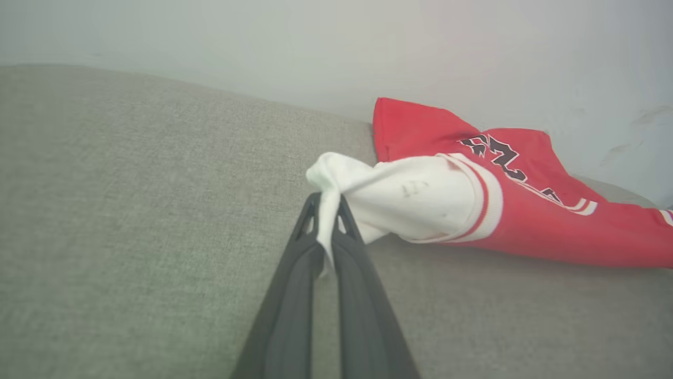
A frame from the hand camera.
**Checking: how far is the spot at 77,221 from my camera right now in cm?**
About 13.9 cm

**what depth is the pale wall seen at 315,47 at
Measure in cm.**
About 41.0 cm

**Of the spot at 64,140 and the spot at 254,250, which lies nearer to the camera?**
The spot at 254,250

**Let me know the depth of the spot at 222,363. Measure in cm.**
About 11.2 cm

